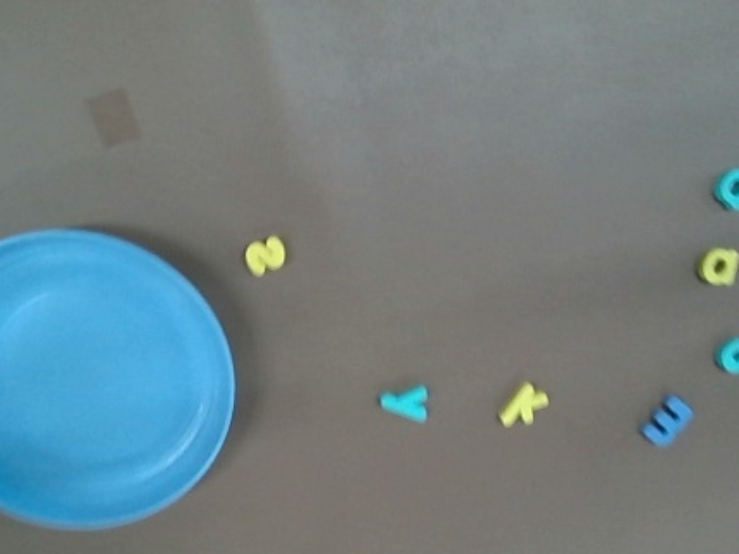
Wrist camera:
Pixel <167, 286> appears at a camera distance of 42.0 centimeters.
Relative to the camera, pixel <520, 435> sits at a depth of 49.0 centimeters.
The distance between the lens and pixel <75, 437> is 43.8 centimeters.
